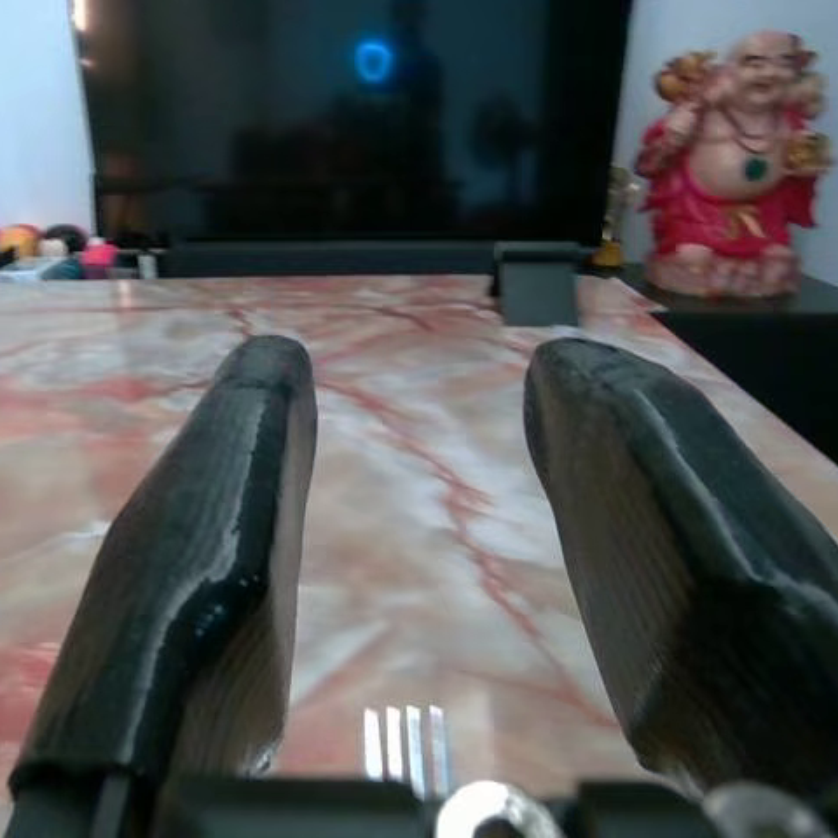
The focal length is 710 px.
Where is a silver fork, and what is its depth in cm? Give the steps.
Position in the image: (405, 749)
Endpoints: (364, 752), (447, 752)
Span in pixels = 447 - 364 = 83 px
Real span ≈ 2.4 cm
Depth = focal length * real span / span in pixels = 710 * 2.4 / 83 = 20.5 cm
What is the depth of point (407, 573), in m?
0.282
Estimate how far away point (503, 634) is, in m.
0.248
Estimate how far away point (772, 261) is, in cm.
129.0
